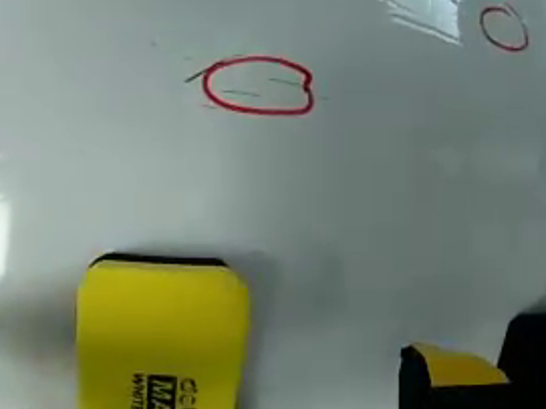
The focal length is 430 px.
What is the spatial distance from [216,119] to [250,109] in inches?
0.50

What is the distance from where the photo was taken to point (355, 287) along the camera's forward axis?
0.520 ft

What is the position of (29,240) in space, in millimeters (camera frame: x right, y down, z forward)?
(-81, 14, 125)

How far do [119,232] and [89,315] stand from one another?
0.034 meters

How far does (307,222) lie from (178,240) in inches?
1.81

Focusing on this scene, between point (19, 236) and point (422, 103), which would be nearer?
point (19, 236)

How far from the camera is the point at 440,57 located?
0.558ft

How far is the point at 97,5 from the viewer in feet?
0.427

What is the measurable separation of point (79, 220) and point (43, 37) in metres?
0.067

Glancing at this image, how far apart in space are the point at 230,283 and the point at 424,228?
8.8cm

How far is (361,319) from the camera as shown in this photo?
6.29 inches

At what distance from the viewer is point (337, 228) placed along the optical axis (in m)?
0.156

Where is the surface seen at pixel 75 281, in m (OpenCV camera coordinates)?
(-0.065, 0.027, 0.130)

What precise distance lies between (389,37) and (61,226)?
0.480 ft

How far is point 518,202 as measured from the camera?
0.604 feet

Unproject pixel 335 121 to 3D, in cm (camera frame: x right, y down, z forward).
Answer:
(2.4, -3.0, 15.5)

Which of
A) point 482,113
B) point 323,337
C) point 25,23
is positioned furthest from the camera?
point 482,113

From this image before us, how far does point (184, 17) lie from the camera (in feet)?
0.456

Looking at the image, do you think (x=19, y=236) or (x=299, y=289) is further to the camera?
(x=299, y=289)

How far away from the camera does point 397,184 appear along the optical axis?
16.3 cm

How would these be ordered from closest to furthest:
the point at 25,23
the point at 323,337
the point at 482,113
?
the point at 25,23 → the point at 323,337 → the point at 482,113

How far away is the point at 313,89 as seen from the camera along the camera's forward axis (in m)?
0.153

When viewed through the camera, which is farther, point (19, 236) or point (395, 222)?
point (395, 222)
